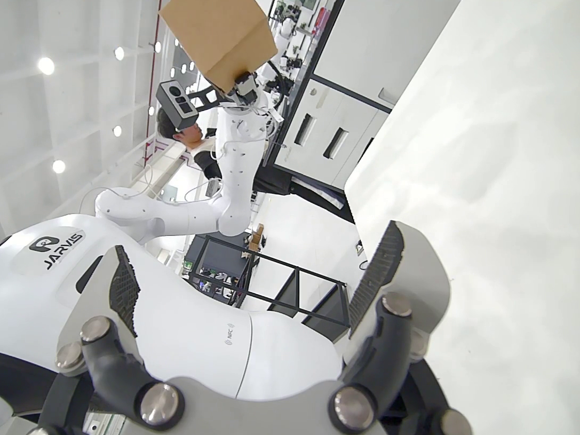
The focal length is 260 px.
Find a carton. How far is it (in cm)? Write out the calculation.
Location: (220, 28)
Edges: (185, 51), (254, 0)
Apparent size = √((254 - 185)² + (51 - 0)²) = 86 px
Actual size ≈ 8.1 cm
Distance = focal length · actual size / apparent size = 260 · 8.1 / 86 = 24.5 cm
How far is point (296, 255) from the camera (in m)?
3.631
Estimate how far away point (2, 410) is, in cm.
28.2
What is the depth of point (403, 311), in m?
0.073
